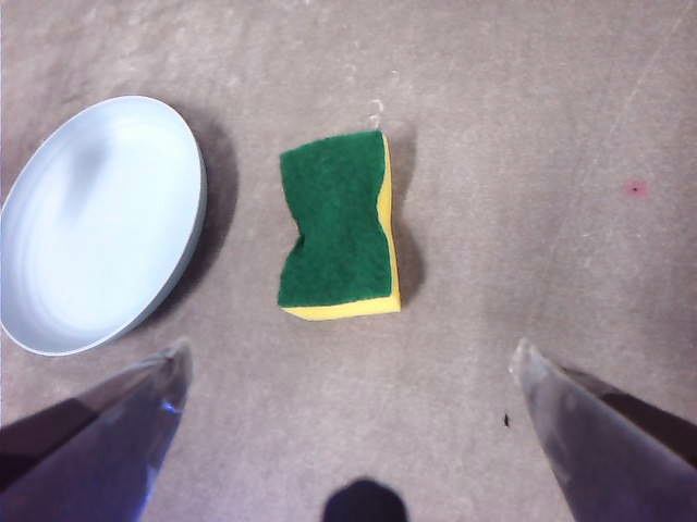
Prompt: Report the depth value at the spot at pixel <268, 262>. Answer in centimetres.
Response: about 32.0 centimetres

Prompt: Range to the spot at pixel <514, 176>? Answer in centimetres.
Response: about 27.4 centimetres

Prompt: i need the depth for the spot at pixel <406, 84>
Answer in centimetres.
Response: about 32.1 centimetres

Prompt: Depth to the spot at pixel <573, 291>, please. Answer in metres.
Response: about 0.246 metres

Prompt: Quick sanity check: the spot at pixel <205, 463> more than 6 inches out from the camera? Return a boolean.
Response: true

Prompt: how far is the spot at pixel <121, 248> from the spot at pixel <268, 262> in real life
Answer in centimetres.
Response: about 12.4 centimetres

